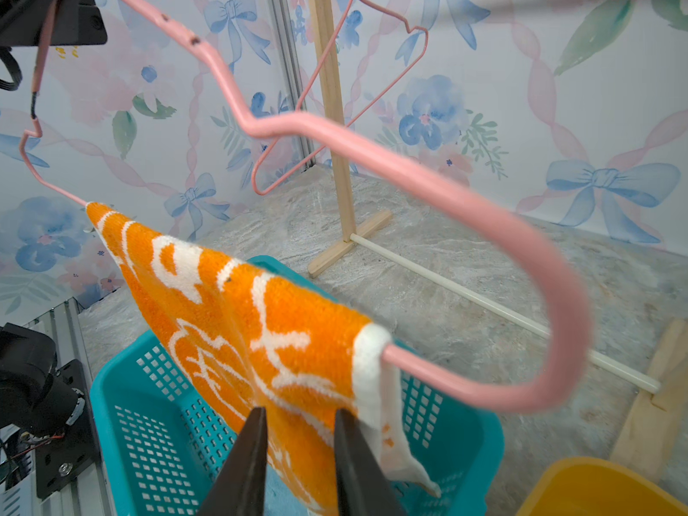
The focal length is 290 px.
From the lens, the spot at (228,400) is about 20.7 cm away.
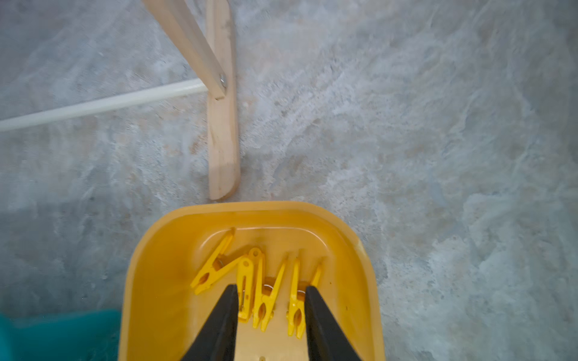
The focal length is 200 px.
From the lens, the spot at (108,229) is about 22.9 cm away.
